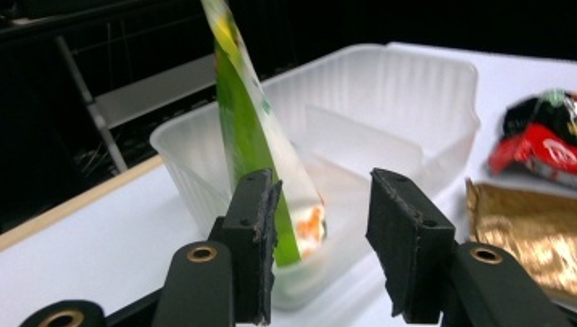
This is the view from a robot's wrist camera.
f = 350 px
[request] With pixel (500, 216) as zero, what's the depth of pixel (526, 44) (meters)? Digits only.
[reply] 0.974
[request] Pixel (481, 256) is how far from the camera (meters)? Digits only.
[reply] 0.068
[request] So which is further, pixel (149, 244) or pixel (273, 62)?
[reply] pixel (273, 62)
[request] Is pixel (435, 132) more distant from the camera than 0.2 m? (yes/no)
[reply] Yes
